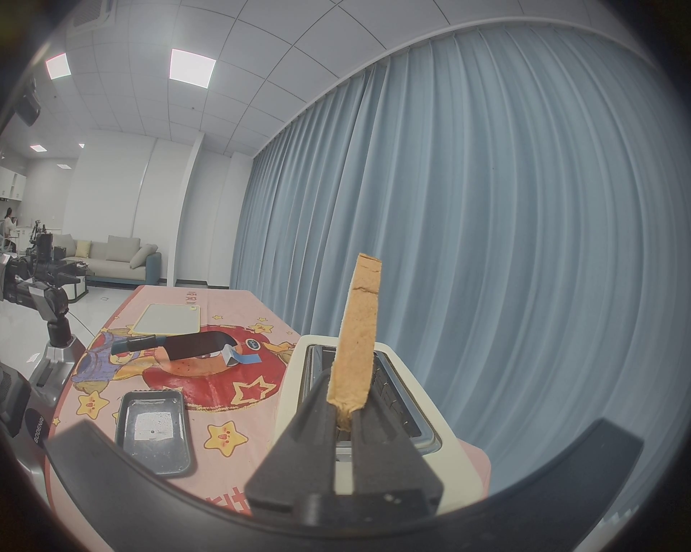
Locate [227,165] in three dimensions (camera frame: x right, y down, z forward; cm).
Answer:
(-246.9, -231.4, 314.5)

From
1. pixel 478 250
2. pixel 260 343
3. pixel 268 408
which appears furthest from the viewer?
pixel 478 250

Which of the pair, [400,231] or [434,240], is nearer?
[434,240]

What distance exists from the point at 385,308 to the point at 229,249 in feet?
11.59

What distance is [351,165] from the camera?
3.736ft

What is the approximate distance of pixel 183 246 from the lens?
286.7cm

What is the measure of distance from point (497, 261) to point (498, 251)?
0.04 meters

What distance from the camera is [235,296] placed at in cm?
82.6

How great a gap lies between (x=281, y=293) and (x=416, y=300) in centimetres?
125.2

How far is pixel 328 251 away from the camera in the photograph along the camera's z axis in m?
1.19

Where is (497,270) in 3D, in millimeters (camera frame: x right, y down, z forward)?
(539, -18, 552)

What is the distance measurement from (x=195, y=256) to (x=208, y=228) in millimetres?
616

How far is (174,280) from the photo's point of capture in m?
2.55

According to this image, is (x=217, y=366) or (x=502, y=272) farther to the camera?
(x=502, y=272)

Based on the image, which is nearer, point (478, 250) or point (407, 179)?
point (478, 250)

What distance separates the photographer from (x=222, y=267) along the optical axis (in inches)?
129.35

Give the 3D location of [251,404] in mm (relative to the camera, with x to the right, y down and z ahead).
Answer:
(-158, 217, 254)

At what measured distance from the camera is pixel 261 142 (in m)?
2.71

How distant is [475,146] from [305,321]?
1421 millimetres

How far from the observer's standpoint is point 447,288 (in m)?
0.68

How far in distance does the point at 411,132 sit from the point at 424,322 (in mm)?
1001

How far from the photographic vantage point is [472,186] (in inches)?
24.50

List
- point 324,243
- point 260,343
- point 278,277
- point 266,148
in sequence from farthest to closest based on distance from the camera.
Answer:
point 266,148 → point 278,277 → point 324,243 → point 260,343
